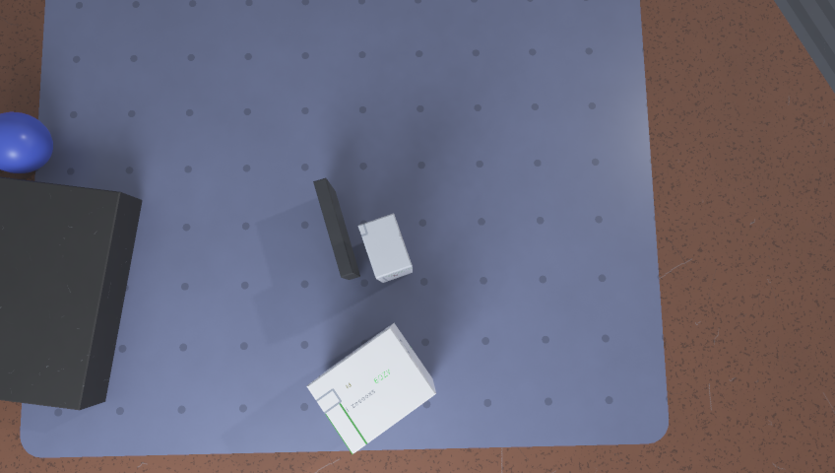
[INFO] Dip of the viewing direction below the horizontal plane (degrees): 83
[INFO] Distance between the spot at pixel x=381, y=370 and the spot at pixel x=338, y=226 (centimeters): 9.6
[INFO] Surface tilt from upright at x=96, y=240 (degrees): 90
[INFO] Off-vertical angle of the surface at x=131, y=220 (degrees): 0
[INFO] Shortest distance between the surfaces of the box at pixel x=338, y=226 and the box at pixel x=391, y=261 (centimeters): 1.3
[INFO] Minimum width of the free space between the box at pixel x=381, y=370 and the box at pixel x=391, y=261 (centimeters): 3.0
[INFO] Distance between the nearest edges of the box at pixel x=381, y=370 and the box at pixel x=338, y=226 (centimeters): 4.1
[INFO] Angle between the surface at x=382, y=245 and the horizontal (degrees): 0
